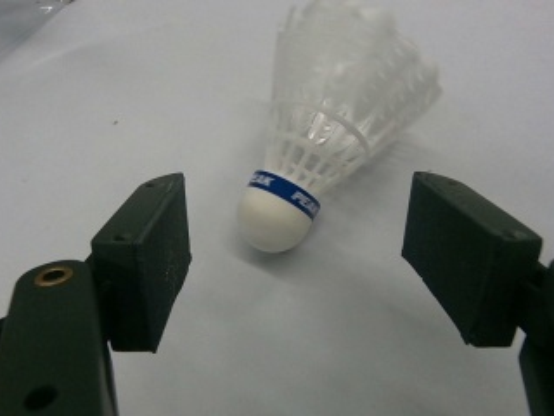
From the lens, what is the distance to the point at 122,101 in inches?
7.59

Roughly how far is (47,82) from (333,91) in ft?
0.59

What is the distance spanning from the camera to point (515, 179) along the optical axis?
0.14 m

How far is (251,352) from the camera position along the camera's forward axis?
0.12 metres

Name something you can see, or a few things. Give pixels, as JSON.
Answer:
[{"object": "white plastic shuttlecock", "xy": [343, 111]}]

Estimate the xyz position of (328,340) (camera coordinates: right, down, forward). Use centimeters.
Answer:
(1.6, 4.2, 12.1)

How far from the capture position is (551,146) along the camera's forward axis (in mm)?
149

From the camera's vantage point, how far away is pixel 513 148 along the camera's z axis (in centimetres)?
15.1

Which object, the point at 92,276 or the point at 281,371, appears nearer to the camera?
the point at 92,276

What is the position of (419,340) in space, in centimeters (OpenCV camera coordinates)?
(4.4, 4.1, 11.7)

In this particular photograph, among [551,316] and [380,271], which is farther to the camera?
[380,271]

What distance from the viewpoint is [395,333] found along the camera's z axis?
0.12 m

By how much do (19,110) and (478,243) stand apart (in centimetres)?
22.5

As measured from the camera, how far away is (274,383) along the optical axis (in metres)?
0.12

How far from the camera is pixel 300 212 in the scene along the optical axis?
0.11 meters

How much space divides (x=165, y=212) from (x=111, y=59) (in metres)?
0.17

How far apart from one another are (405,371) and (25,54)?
26.5 centimetres
